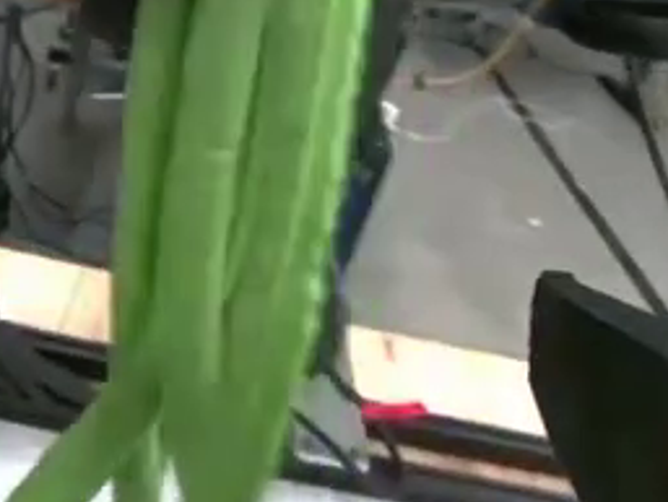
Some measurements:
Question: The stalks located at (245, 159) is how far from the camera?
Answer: Its depth is about 0.082 metres.

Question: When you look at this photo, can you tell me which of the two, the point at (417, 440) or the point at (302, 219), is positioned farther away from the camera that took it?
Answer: The point at (417, 440) is farther.

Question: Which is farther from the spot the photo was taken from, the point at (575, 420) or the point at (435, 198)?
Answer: The point at (435, 198) is further.

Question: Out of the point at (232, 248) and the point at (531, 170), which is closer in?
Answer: The point at (232, 248) is closer to the camera.

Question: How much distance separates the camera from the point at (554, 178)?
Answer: Estimated at 3.225 metres.

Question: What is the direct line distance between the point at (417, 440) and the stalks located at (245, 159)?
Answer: It's about 0.543 metres.

